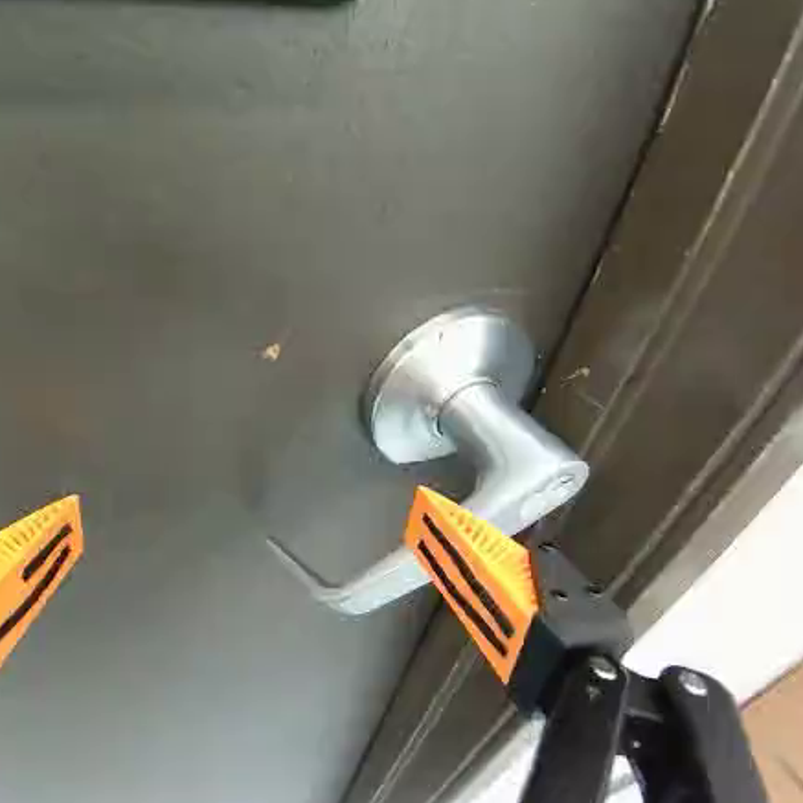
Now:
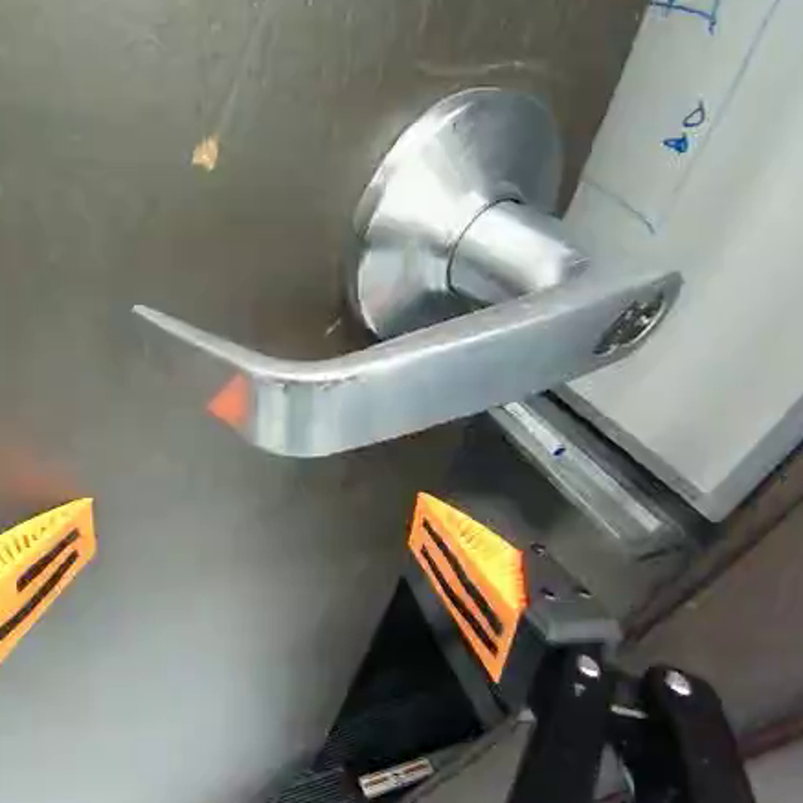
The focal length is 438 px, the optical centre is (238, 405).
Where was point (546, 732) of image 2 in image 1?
on the gripper
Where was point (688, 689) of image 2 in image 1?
on the gripper
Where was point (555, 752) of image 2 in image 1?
on the gripper
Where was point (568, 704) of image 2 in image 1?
on the gripper
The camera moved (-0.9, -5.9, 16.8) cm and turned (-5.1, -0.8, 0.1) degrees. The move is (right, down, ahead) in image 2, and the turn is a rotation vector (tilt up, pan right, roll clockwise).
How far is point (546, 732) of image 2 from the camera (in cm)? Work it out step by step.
Match in image 1: it moves with the camera, so can't triangulate
Depth ≈ 8.9 cm
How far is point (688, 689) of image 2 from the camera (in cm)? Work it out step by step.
Match in image 1: it moves with the camera, so can't triangulate
Depth ≈ 9.5 cm
